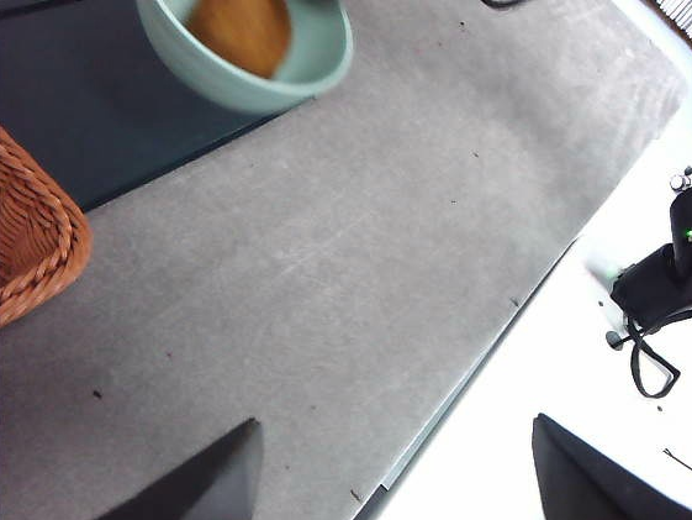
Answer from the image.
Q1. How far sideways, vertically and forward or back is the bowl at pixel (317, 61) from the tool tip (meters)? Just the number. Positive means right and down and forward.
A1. -0.060, -0.088, 0.333

